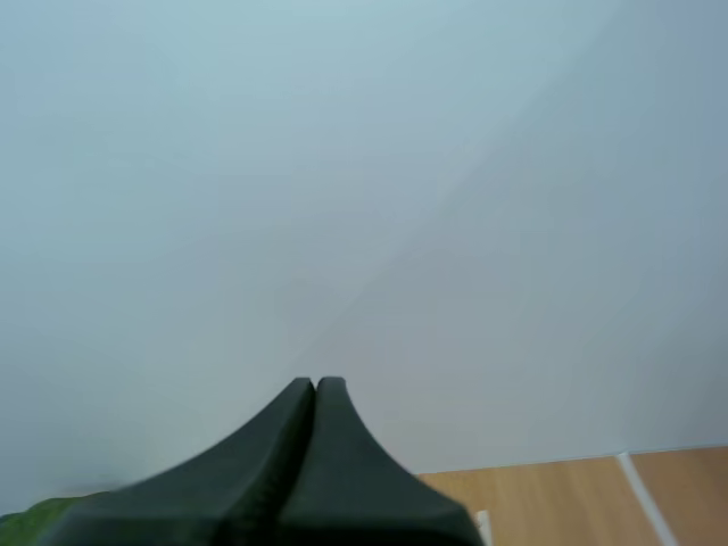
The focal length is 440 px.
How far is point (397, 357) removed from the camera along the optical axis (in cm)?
48.3

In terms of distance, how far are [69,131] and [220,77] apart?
159mm

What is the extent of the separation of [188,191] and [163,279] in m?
0.111

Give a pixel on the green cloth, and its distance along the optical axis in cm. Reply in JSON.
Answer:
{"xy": [34, 518], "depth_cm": 56.6}

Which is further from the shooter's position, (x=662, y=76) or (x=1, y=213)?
(x=1, y=213)

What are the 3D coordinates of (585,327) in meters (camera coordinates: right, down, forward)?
(0.213, 0.050, 0.433)

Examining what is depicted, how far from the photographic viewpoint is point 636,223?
1.229 feet

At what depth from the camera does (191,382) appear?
54.5 centimetres

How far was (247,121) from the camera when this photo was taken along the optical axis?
0.372 m

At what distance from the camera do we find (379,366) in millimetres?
493

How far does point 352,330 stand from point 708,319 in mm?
344

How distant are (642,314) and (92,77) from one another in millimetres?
539

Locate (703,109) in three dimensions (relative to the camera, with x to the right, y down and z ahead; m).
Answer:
(0.250, -0.125, 0.326)

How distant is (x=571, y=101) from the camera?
13.16 inches

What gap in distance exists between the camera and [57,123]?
39.6 centimetres

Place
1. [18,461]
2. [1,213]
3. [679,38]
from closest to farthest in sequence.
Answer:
[679,38] < [1,213] < [18,461]

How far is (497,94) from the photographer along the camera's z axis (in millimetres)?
338

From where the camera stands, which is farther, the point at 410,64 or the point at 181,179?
the point at 181,179
